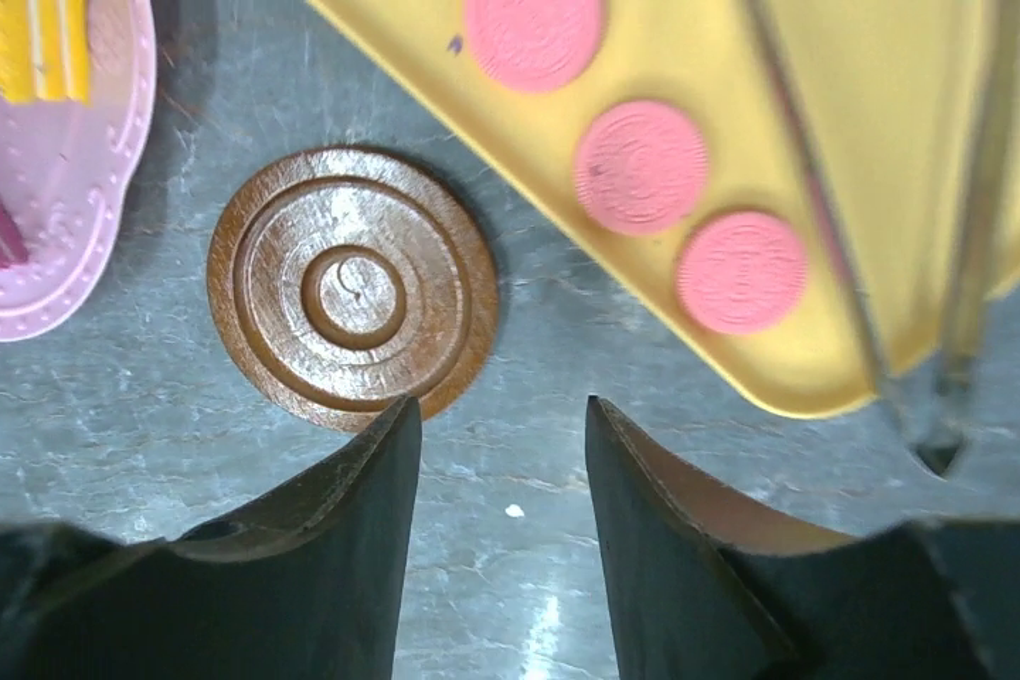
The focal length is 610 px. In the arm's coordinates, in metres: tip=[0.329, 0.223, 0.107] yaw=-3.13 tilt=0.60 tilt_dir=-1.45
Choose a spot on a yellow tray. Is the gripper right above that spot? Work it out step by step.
Yellow tray: pixel (881, 53)
Going straight down, the gripper lands at: (521, 320)
Offset right in the image ≈ 0.116 m
Offset up in the image ≈ 0.093 m
Image right, in the arm's axes = (cos(yaw), sin(yaw)) = (cos(-3.13), sin(-3.13)) = (-1.000, -0.012)
Image up, in the arm's axes = (-sin(yaw), cos(yaw)) = (0.012, -1.000)
Move = offset right · image right + offset up · image up = 0.116 · (-1.000, -0.012) + 0.093 · (0.012, -1.000) = (-0.115, -0.094) m
Target = tip + move = (0.329, 0.223) + (-0.115, -0.094) = (0.214, 0.129) m
Length of the move = √((-0.115)² + (-0.094)²) = 0.149 m
Lined up (within 0.02 m)? 0.149 ≥ 0.02, so no
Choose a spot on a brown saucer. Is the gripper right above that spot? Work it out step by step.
Brown saucer: pixel (356, 301)
Going straight down, the gripper lands at: (521, 320)
Offset right in the image ≈ -0.063 m
Offset up in the image ≈ 0.009 m
Image right, in the arm's axes = (cos(yaw), sin(yaw)) = (cos(-3.13), sin(-3.13)) = (-1.000, -0.012)
Image up, in the arm's axes = (-sin(yaw), cos(yaw)) = (0.012, -1.000)
Move = offset right · image right + offset up · image up = -0.063 · (-1.000, -0.012) + 0.009 · (0.012, -1.000) = (0.063, -0.008) m
Target = tip + move = (0.329, 0.223) + (0.063, -0.008) = (0.392, 0.215) m
Length of the move = √(0.063² + (-0.008)²) = 0.064 m
Lined up (within 0.02 m)? 0.064 ≥ 0.02, so no
